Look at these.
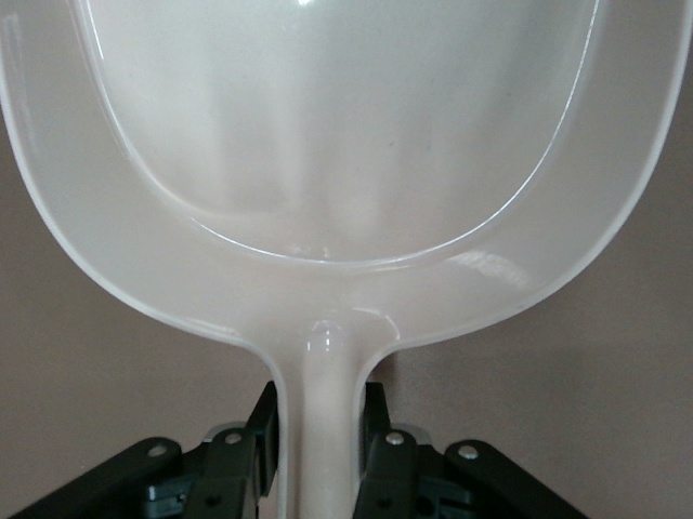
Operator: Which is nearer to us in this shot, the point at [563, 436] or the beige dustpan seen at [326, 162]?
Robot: the beige dustpan seen at [326, 162]
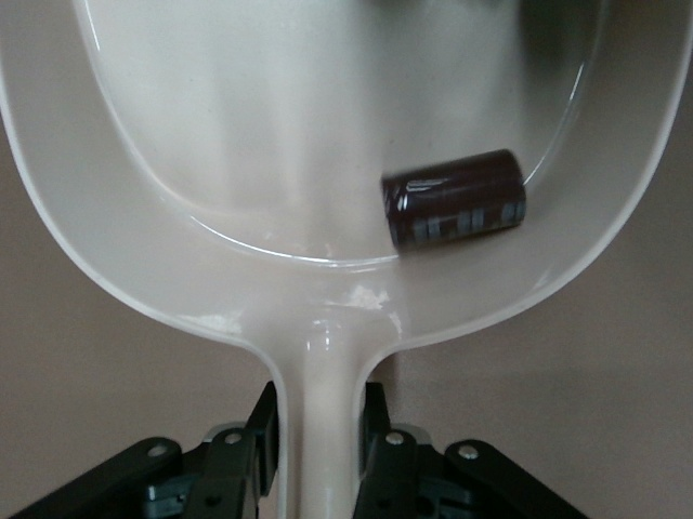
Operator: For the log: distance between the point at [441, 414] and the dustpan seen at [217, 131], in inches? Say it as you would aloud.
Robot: seven inches
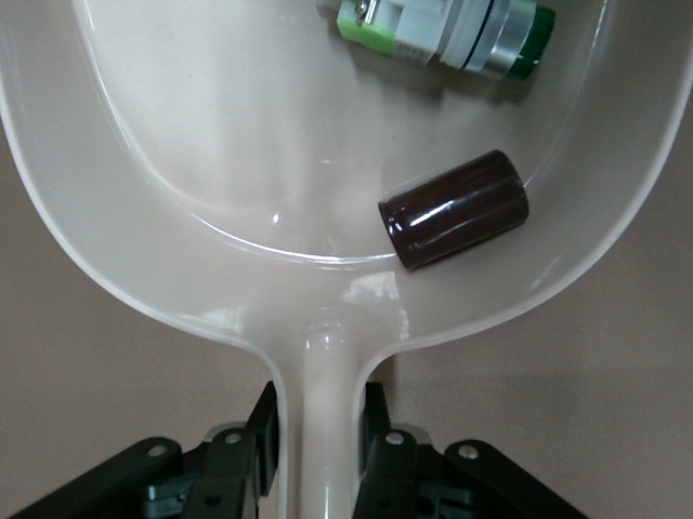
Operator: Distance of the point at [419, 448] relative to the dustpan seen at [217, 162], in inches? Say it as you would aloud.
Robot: six inches
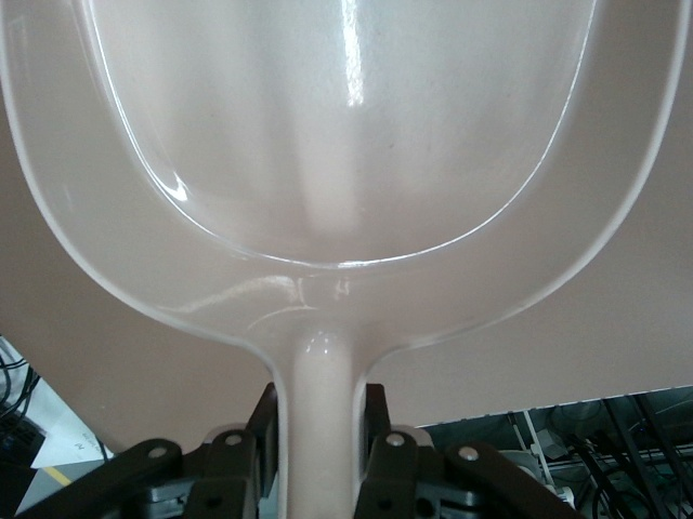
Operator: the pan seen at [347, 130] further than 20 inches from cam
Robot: no
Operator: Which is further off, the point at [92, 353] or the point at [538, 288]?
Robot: the point at [92, 353]
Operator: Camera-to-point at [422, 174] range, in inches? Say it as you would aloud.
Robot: seven inches
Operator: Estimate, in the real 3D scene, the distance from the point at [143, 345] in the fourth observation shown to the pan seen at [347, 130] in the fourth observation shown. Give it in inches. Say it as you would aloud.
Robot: eighteen inches
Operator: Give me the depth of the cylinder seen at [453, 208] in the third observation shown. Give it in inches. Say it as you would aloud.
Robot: seven inches
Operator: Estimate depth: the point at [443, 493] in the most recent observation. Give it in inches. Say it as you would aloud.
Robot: four inches
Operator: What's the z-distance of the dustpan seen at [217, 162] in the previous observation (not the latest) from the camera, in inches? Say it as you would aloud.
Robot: eight inches
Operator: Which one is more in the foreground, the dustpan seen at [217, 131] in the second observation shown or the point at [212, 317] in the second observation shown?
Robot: the point at [212, 317] in the second observation shown
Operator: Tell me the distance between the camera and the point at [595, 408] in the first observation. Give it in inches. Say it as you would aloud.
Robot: eight inches
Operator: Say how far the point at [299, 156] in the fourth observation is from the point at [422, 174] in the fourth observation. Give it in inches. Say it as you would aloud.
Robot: two inches
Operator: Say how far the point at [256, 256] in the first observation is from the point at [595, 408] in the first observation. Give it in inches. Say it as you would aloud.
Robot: seven inches
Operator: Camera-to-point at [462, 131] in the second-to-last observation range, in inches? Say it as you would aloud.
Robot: seven inches
